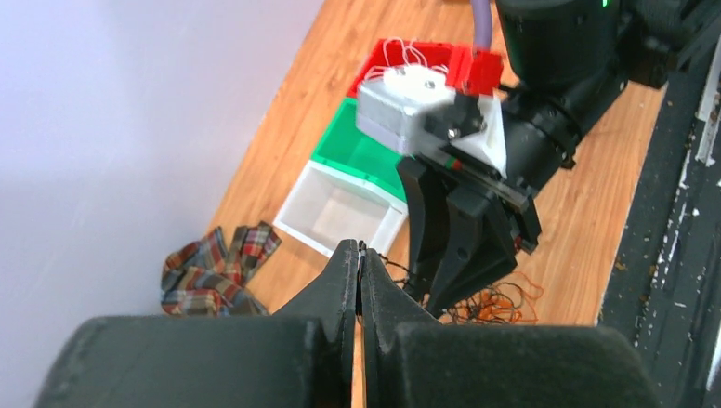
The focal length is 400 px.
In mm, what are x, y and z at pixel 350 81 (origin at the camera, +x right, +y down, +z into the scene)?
(-20, -242, 793)

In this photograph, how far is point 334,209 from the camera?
2.248 feet

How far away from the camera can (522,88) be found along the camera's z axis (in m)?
0.243

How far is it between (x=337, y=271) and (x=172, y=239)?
2.497 ft

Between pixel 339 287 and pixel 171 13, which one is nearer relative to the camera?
pixel 339 287

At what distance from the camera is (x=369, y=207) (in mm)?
650

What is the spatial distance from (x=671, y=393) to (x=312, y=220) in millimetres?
514

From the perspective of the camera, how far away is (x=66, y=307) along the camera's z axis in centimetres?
65.8

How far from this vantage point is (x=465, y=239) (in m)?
0.229

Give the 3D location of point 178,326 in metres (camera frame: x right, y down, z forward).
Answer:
(-0.016, 0.011, 0.034)

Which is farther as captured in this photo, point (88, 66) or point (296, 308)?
point (88, 66)

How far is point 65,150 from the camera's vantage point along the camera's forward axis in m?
0.611

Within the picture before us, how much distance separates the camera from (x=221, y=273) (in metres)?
0.745

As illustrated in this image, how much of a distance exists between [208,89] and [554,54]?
27.81 inches

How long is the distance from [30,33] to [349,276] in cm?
68.3

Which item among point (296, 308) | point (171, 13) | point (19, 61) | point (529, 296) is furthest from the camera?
point (171, 13)

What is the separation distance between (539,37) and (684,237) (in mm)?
374

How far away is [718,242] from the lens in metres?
0.416

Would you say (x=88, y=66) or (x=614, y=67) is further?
(x=88, y=66)

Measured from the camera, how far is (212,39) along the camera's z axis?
2.477 feet

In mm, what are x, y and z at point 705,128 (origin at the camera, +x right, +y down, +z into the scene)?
(403, -88, 462)

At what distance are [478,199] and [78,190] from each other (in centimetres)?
66.7

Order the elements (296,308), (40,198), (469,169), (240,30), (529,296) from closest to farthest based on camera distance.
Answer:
(296,308), (469,169), (529,296), (40,198), (240,30)
